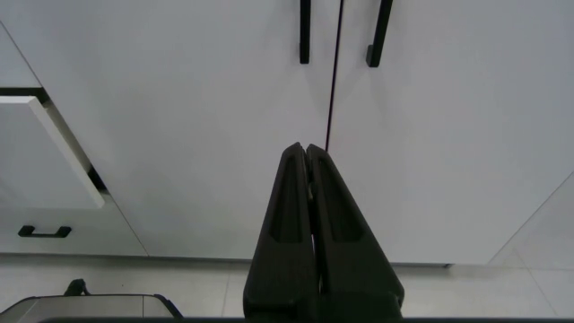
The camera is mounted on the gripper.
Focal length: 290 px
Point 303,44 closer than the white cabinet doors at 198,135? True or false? true
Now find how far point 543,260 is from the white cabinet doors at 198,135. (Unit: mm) 846 mm
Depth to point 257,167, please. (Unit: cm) 44.3 cm
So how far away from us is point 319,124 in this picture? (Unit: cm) 38.5 cm
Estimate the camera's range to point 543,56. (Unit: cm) 31.7 cm
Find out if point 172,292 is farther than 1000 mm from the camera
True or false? false
